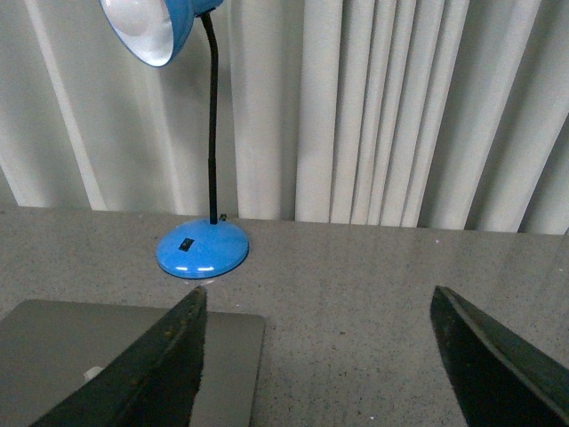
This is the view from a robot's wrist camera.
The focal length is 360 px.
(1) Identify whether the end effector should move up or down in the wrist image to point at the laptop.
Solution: down
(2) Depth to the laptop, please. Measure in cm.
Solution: roughly 39.2cm
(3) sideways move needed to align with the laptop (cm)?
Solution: 26.6cm to the left
